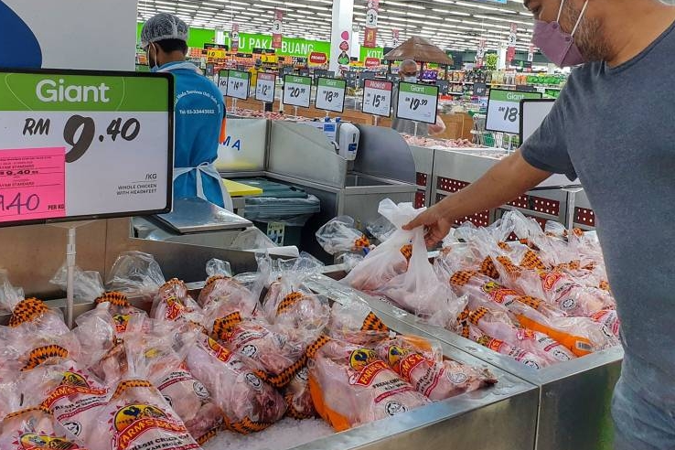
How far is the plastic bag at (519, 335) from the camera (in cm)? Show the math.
Edge pixels: (466, 311), (571, 358)
Physical size ≈ 28.9 cm
Apparent size = √((571 - 466)² + (358 - 311)²) = 115 px
Focal length ≈ 710 px
Distance from the camera = focal length · physical size / apparent size = 710 · 28.9 / 115 = 178.4 cm
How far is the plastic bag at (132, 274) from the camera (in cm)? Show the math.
Edge pixels: (107, 281), (165, 281)
Physical size ≈ 16.5 cm
Apparent size = 165 - 107 = 58 px
Distance from the camera = focal length · physical size / apparent size = 710 · 16.5 / 58 = 202.0 cm
